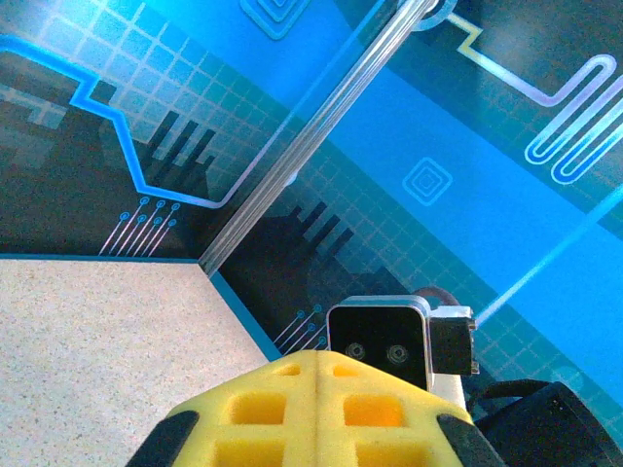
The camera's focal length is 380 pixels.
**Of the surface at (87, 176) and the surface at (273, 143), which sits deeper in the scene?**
The surface at (273, 143), I'd say.

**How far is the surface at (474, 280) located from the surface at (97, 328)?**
Estimated: 62.9 cm.

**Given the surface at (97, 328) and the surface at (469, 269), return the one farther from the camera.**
The surface at (469, 269), I'd say.

